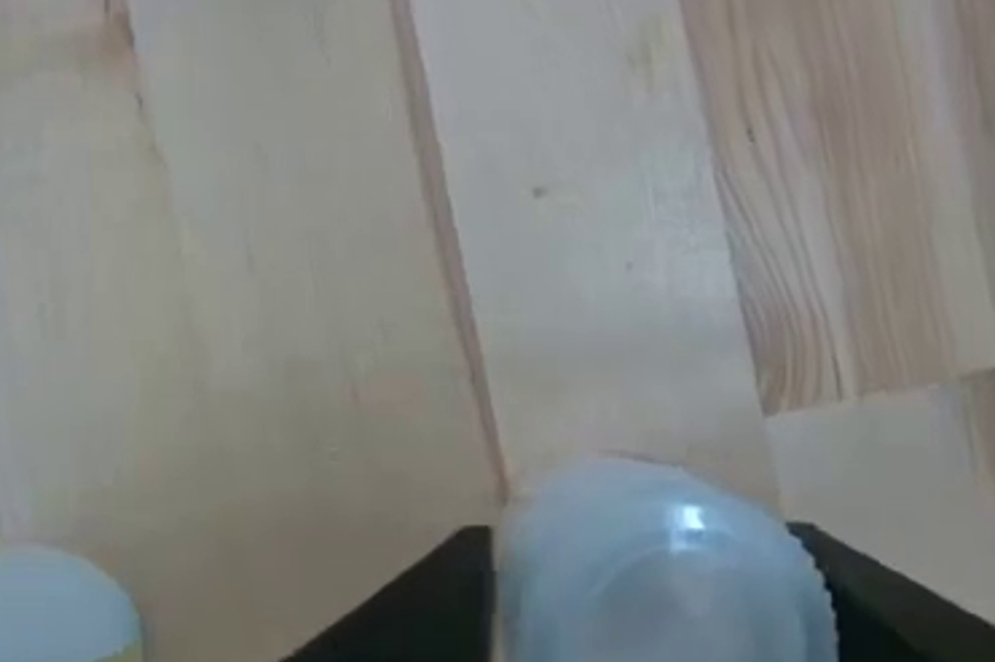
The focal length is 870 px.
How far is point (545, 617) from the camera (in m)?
0.08
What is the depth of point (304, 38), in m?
0.14
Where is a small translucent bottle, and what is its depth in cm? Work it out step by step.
Position in the image: (663, 593)
Opposite edges: (505, 635), (835, 635)
Apparent size = 835 - 505 = 330 px
Actual size ≈ 3.2 cm
Depth = focal length * actual size / apparent size = 870 * 3.2 / 330 = 8.4 cm
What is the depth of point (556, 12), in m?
0.15
